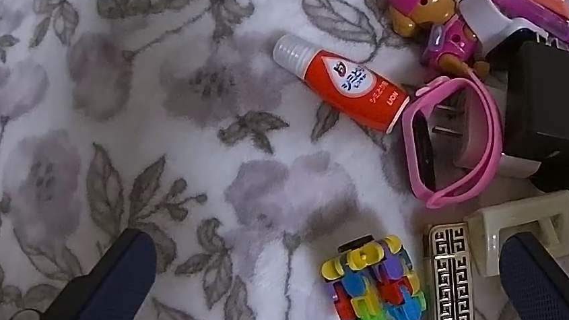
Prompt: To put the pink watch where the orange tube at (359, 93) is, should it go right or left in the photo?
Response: left

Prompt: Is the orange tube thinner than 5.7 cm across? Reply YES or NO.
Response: YES

